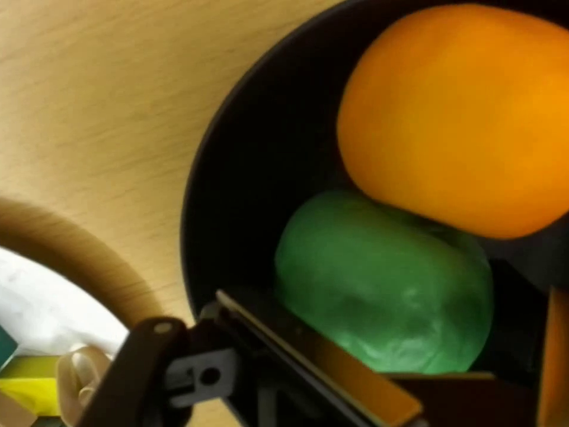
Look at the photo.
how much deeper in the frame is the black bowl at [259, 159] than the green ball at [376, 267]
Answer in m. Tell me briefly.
Something like 0.035 metres.

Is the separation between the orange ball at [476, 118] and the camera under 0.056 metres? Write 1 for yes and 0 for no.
0

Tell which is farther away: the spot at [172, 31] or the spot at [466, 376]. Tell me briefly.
Probably the spot at [172, 31].

